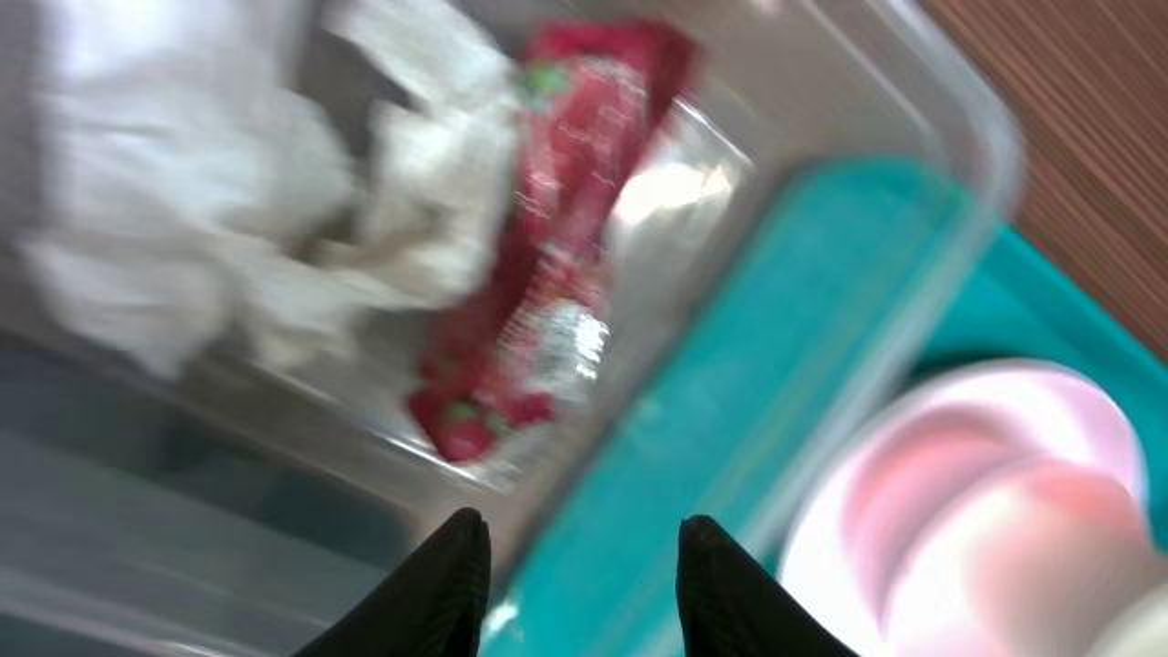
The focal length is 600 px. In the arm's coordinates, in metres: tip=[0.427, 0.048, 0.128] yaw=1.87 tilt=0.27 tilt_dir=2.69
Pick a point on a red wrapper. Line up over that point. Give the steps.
Red wrapper: pixel (517, 334)
Going straight down, the gripper lands at: (518, 330)
Offset right in the picture ≈ -0.003 m
Offset up in the picture ≈ 0.010 m
Picture right, in the arm's axes = (cos(yaw), sin(yaw)) = (cos(1.87), sin(1.87)) = (-0.295, 0.956)
Picture up, in the arm's axes = (-sin(yaw), cos(yaw)) = (-0.956, -0.295)
Move = offset right · picture right + offset up · picture up = -0.003 · (-0.295, 0.956) + 0.010 · (-0.956, -0.295) = (-0.009, -0.006) m
Target = tip + move = (0.427, 0.048) + (-0.009, -0.006) = (0.418, 0.042) m
Distance to move = √((-0.009)² + (-0.006)²) = 0.011 m
Lined up before the move (within 0.02 m)? 0.011 < 0.02, so yes
